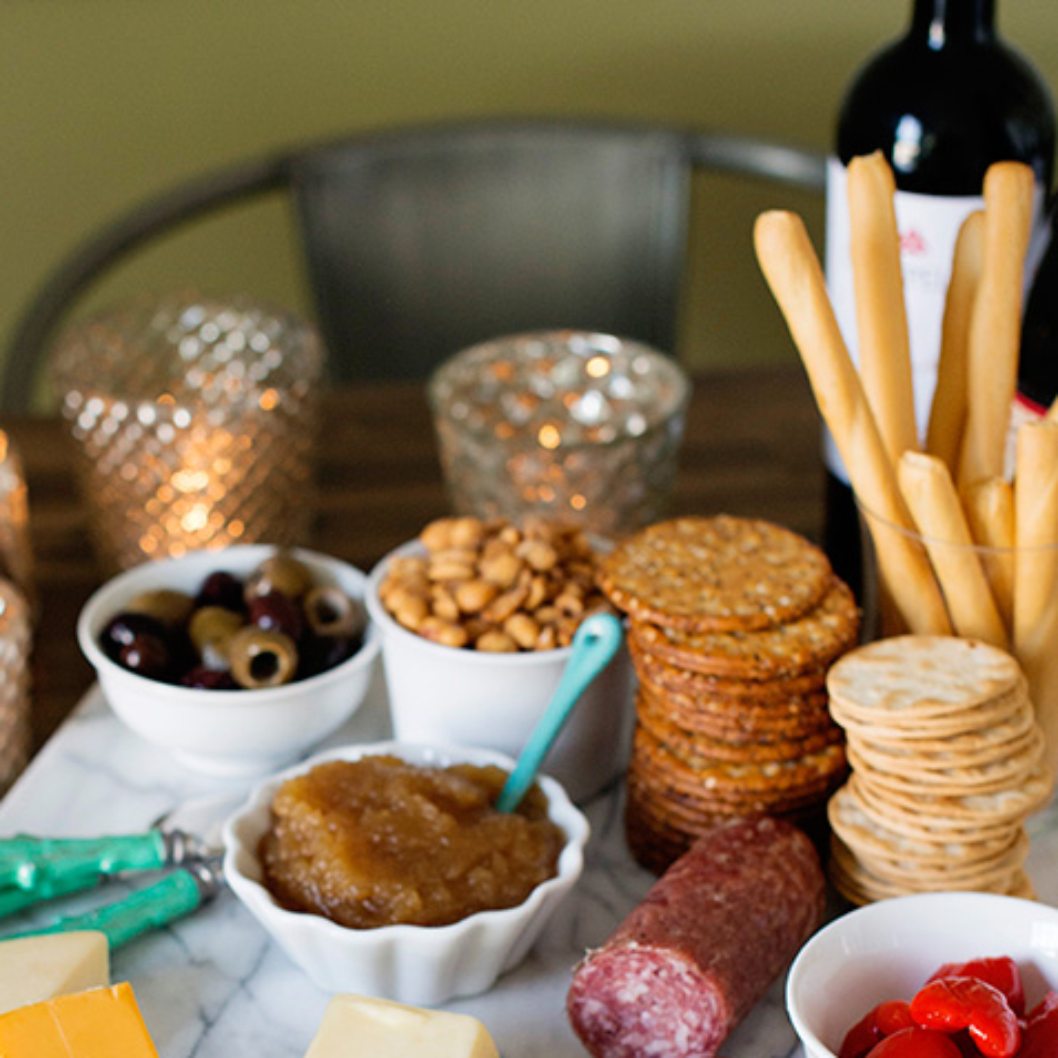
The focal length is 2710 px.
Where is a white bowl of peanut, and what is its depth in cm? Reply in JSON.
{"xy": [497, 642], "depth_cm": 95.0}
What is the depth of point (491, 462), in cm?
106.3
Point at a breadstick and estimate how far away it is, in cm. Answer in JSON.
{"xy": [848, 413], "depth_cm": 89.8}
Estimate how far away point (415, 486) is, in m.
1.241
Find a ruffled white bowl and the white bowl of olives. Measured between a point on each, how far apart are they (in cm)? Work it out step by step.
Ruffled white bowl: at (404, 948), depth ≈ 88.0 cm
White bowl of olives: at (231, 653), depth ≈ 99.7 cm
Gap in the image plane ≈ 12.5 cm
Depth gap = 99.7 - 88.0 = 11.7 cm
Total distance = √(gap in the image plane² + depth gap²) = √(12.5² + 11.7²) = 17.1 cm
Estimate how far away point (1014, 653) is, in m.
0.905
